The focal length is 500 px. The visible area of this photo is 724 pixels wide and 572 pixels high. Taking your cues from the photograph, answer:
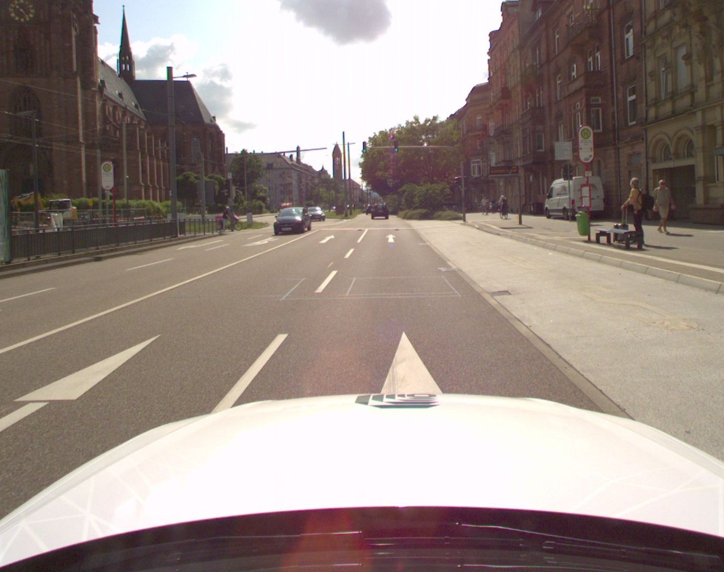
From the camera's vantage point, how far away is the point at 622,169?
2655 centimetres

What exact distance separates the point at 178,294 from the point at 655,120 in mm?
23070

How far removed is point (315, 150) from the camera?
34.6 meters

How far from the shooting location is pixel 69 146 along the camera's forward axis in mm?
69229

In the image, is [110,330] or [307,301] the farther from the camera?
[307,301]

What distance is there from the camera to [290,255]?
16.0 metres

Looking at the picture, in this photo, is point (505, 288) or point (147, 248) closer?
point (505, 288)

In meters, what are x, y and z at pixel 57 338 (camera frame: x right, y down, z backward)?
(-3.64, 0.58, -6.36)

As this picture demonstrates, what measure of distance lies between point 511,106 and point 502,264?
42.2m

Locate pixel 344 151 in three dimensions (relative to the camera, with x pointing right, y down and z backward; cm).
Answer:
(-194, -1529, -5560)

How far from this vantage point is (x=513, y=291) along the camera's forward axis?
858 cm

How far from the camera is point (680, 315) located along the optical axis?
588 centimetres

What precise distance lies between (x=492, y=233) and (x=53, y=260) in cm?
1681

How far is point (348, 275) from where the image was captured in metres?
11.2

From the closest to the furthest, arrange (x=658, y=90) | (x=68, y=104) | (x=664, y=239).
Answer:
(x=664, y=239) → (x=658, y=90) → (x=68, y=104)

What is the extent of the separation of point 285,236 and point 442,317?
20.3 metres

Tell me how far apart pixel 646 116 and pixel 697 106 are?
4935 millimetres

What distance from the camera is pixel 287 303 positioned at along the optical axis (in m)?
8.08

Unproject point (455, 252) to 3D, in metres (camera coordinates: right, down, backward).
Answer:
(2.99, -1.06, -15.46)

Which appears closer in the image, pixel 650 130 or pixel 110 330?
pixel 110 330

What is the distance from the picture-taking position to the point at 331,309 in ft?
24.6

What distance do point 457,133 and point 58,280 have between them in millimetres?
71772

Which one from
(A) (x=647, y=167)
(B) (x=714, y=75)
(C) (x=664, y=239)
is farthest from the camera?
(A) (x=647, y=167)
